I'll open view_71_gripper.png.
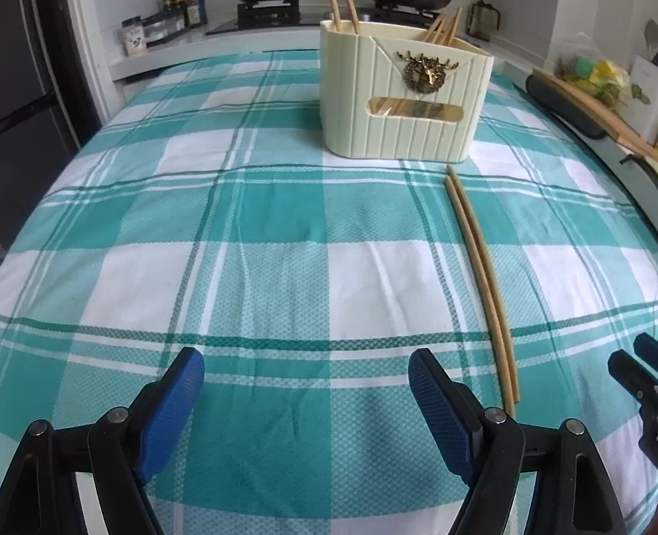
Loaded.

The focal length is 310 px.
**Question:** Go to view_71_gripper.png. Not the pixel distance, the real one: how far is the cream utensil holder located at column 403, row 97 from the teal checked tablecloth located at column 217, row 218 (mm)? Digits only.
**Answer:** 191

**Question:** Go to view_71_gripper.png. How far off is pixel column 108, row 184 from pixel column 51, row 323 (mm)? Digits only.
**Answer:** 169

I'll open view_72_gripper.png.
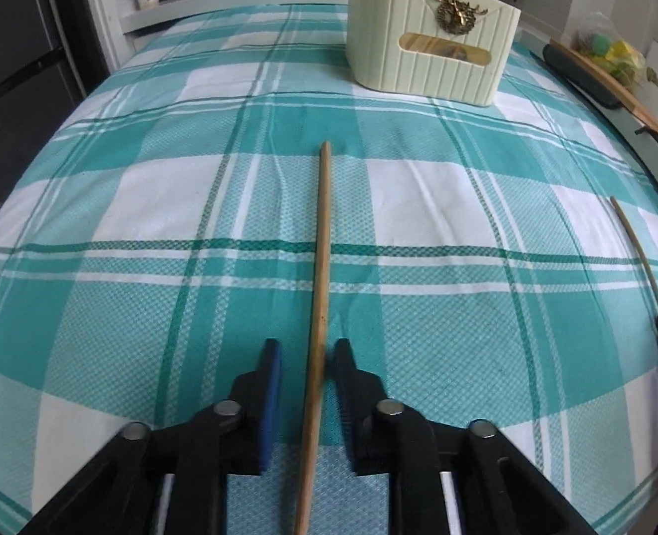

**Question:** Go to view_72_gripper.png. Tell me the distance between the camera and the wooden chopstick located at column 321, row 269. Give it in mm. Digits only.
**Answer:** 149

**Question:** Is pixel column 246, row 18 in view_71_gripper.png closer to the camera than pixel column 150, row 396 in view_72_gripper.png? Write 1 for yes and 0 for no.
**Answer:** 0

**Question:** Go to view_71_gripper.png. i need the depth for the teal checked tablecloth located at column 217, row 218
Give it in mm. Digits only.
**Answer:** 228

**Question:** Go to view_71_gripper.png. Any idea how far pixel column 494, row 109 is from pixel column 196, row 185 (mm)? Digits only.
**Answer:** 486

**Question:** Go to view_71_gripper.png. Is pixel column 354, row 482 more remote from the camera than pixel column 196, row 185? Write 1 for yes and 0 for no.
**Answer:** 0

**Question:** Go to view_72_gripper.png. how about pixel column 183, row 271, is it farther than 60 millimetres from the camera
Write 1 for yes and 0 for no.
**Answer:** 1

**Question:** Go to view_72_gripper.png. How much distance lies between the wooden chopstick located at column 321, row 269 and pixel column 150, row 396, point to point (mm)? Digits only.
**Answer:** 100

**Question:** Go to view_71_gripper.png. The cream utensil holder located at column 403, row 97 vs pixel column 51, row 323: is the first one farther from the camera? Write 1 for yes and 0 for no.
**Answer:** 1

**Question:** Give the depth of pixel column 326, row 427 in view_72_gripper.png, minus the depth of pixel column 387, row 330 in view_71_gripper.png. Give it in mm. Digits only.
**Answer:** -64

